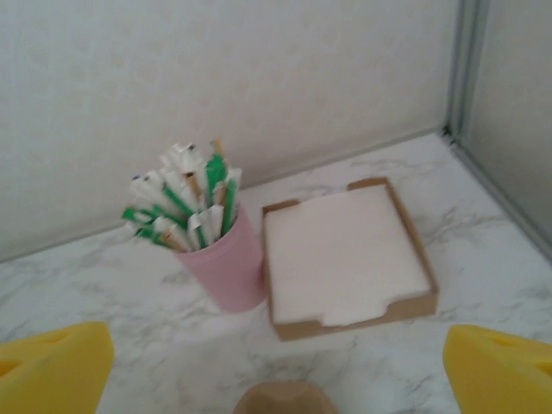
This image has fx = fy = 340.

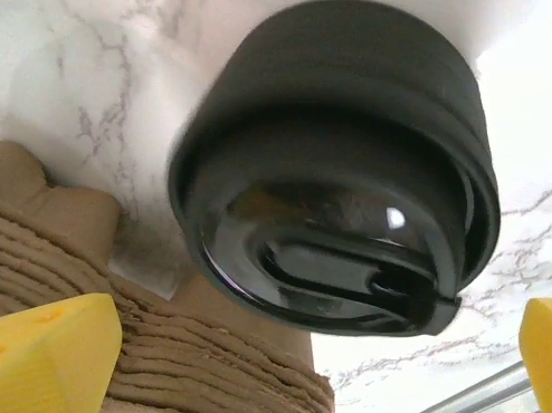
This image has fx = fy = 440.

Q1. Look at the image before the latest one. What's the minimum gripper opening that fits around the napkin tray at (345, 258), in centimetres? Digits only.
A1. 21.4

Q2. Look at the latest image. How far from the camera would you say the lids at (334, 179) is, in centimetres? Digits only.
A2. 9.0

